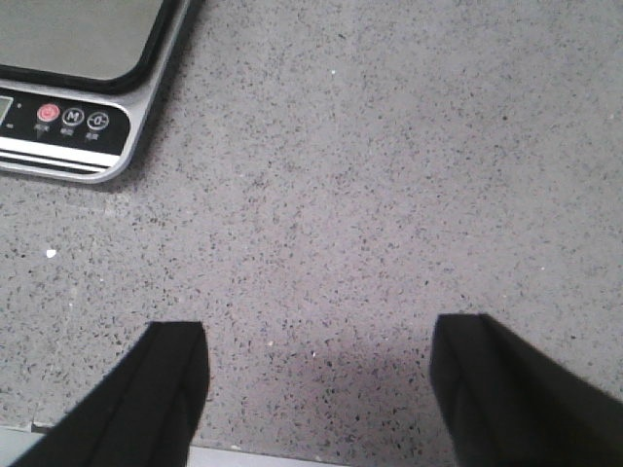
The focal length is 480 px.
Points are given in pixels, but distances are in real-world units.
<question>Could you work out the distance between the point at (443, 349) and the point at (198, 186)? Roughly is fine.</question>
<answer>approx 22 centimeters</answer>
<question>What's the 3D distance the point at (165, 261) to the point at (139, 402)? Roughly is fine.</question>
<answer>My estimate is 19 centimeters.</answer>
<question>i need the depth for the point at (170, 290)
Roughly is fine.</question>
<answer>Close to 26 centimeters.</answer>
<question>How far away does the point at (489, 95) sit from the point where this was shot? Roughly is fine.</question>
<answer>33 centimeters.</answer>
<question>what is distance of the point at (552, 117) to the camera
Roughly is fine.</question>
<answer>33 centimeters or so.</answer>
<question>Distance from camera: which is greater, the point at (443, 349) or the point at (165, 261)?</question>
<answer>The more distant is the point at (165, 261).</answer>
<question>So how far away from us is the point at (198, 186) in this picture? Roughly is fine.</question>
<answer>Estimated at 29 centimeters.</answer>
